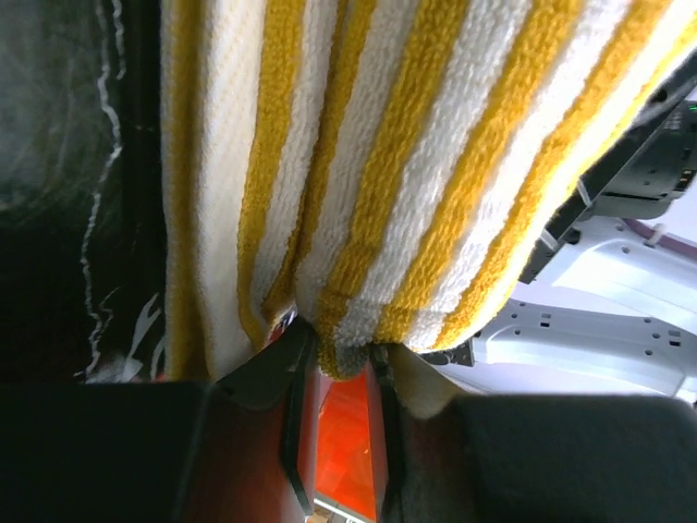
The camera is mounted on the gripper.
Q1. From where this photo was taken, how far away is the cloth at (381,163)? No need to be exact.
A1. 90 millimeters, roughly.

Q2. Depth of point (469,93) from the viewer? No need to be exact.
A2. Roughly 79 millimeters.

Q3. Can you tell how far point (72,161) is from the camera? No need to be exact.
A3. About 60 millimeters.

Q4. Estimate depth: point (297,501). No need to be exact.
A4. Around 83 millimeters.

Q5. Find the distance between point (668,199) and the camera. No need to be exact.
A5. Depth: 254 millimeters.

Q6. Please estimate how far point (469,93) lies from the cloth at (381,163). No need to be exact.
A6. Best guess: 22 millimeters.

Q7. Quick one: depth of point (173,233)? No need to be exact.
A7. Depth: 86 millimeters.

